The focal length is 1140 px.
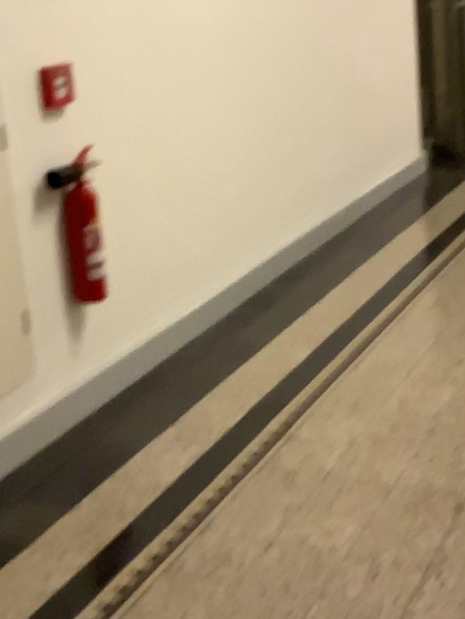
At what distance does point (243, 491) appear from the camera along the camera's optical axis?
324cm

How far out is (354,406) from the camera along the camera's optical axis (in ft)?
12.3

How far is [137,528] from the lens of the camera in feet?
10.1

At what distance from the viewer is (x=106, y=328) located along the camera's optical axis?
4.09m

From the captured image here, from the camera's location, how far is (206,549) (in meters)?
2.95

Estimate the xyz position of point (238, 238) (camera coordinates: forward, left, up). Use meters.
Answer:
(4.94, -0.02, 0.31)

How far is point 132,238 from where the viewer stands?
13.9ft

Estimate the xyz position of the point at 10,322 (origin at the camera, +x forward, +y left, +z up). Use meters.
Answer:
(3.58, 0.70, -0.04)

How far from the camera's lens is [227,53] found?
4752 millimetres

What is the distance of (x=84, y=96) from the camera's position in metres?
3.87

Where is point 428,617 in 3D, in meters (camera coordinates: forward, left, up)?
(2.62, -0.42, -0.67)

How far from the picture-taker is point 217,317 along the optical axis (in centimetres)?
473
